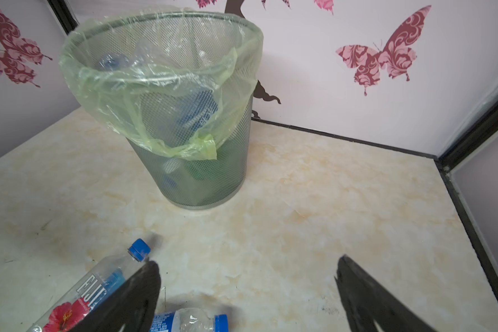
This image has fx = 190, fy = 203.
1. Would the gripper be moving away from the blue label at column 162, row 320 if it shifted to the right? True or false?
true
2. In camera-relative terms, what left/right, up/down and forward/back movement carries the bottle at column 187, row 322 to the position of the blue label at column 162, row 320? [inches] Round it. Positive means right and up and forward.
[-1, 1, -1]
